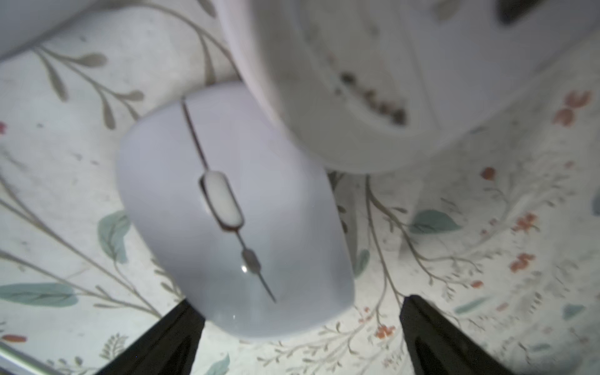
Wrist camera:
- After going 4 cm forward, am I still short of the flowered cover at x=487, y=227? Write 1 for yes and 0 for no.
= 0
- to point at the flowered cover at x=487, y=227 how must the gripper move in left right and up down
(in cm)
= right 9.7; up 2.1
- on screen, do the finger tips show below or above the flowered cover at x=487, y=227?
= below
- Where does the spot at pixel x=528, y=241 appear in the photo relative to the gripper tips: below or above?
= above
